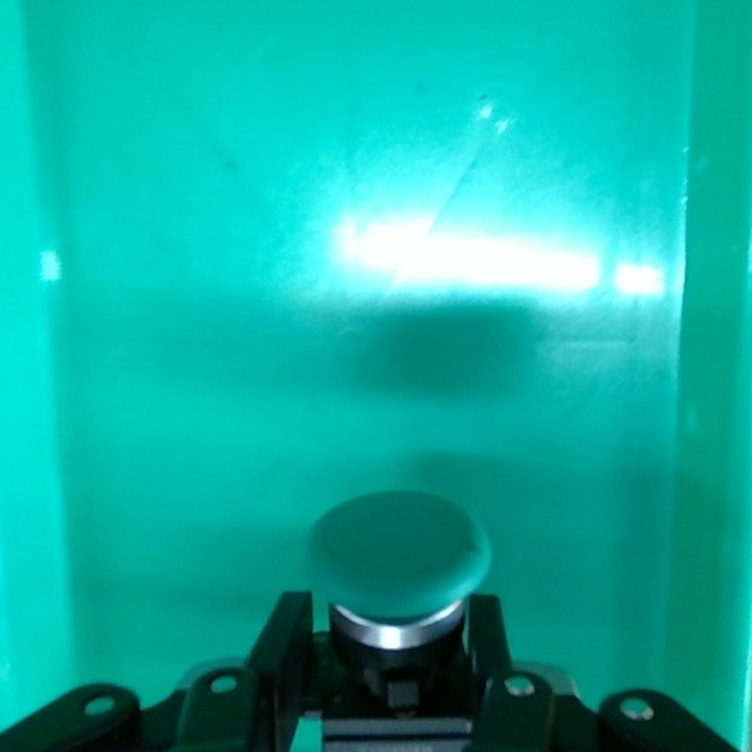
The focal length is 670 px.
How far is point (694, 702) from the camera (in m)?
0.22
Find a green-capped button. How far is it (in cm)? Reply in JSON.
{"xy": [395, 554], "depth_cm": 14.0}
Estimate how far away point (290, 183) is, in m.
0.21
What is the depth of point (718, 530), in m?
0.21
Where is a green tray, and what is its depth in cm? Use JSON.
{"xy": [285, 247], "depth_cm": 21.6}
